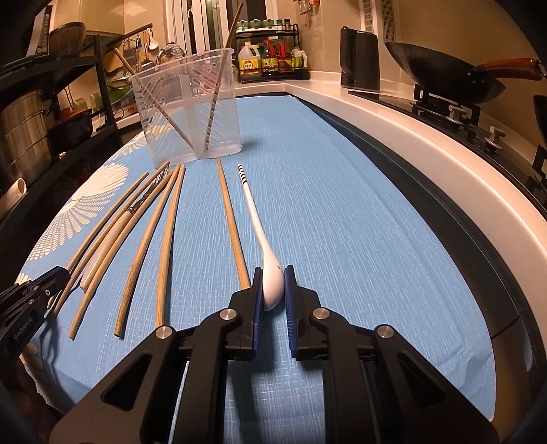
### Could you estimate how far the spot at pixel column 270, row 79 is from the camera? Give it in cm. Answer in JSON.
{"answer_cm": 105.0}

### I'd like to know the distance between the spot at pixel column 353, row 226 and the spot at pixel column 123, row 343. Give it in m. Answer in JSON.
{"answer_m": 0.189}

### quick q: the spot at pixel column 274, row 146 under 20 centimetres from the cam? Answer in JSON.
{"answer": false}

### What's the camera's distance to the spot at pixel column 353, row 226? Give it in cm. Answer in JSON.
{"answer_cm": 16.2}

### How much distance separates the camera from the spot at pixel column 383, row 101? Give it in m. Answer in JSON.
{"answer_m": 0.360}

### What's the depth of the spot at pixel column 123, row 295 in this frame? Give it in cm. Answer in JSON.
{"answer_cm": 11.7}

